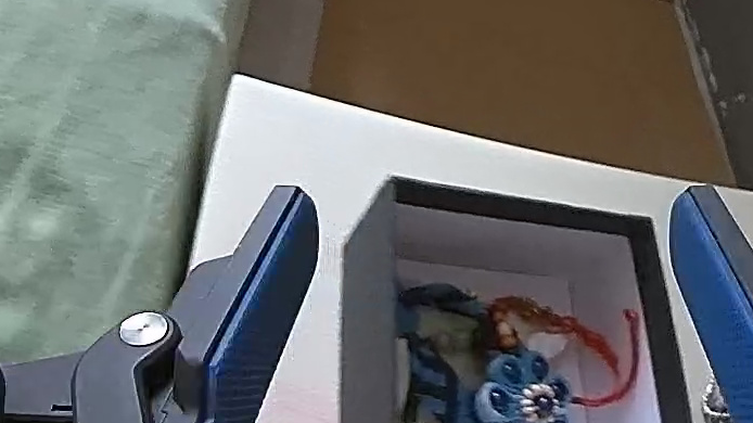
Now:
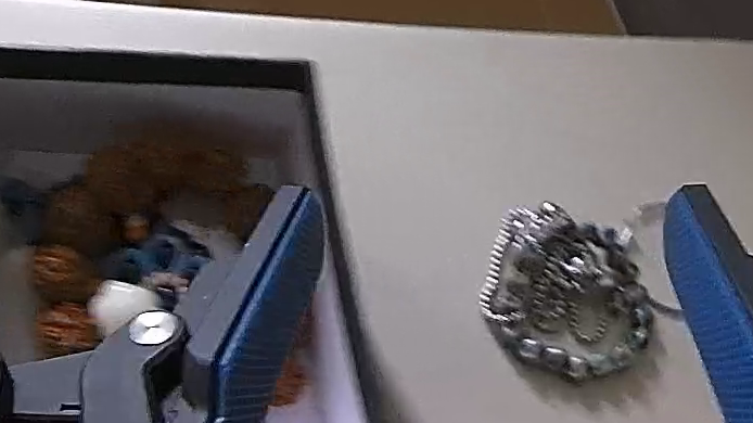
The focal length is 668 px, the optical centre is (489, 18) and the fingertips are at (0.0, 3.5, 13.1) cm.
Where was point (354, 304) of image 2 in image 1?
[686, 402]
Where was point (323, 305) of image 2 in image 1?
[641, 398]
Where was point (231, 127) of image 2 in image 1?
[546, 254]
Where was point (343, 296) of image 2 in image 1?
[664, 394]
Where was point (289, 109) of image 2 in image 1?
[613, 248]
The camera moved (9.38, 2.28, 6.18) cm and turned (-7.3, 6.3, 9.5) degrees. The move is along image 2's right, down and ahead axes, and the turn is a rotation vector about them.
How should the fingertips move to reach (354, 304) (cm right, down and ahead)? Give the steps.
Same point in image 1: (686, 402)
Lens distortion: too large to triangulate
Depth ≈ 15.2 cm
Right of the camera ≈ -3.3 cm
Down from the camera ≈ 7.1 cm
Offset = (right, down, depth) - fingertips = (-3.3, 7.1, 15.2) - (0.0, 3.5, 13.1) = (-3.3, 3.6, 2.1) cm
Between the fingers? no
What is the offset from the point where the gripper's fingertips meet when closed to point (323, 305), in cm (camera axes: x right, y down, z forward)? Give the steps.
Same point in image 1: (641, 398)
Lens distortion: too large to triangulate
Depth ≈ 16.3 cm
Right of the camera ≈ -4.4 cm
Down from the camera ≈ 7.7 cm
Offset = (right, down, depth) - fingertips = (-4.4, 7.7, 16.3) - (0.0, 3.5, 13.1) = (-4.4, 4.2, 3.2) cm
Between the fingers? no
